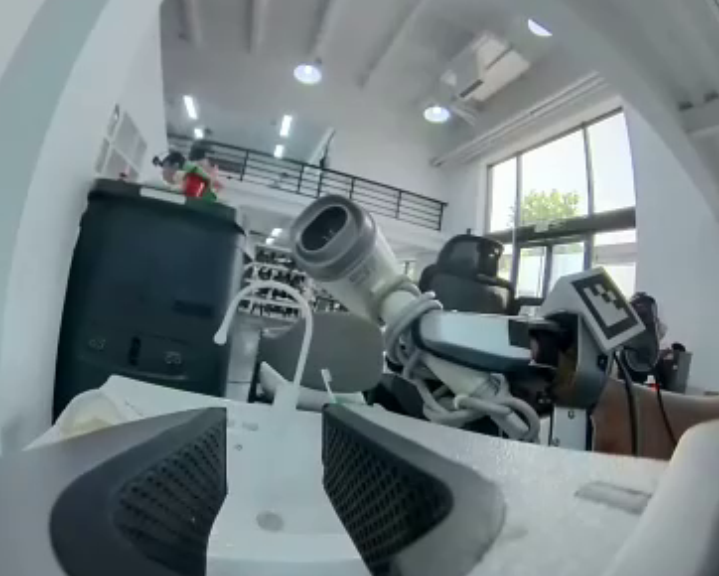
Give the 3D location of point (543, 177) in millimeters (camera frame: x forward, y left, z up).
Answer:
(5499, -3664, 2015)

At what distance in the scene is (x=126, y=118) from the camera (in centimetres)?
167.1

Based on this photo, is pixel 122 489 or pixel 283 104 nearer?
pixel 122 489

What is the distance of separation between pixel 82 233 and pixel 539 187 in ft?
22.45

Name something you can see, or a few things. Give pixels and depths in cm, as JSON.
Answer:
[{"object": "dryer", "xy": [342, 247], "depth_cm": 23.4}]

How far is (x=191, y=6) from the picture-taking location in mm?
3390

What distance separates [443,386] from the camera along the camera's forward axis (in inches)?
9.79

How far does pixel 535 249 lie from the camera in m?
5.68

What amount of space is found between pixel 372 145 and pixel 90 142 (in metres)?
7.08

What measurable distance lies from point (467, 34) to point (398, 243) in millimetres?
4667

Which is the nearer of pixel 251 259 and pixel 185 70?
pixel 251 259

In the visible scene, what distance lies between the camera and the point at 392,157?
706.1 cm

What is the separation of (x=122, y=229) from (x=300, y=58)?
639.5 cm

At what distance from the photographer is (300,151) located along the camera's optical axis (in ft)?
22.00

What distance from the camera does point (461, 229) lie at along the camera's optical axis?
23.727 ft

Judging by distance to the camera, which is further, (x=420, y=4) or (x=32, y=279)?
(x=420, y=4)

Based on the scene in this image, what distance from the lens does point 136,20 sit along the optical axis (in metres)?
0.50

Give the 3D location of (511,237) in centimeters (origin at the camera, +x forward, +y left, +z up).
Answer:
(617.6, -317.6, 98.1)
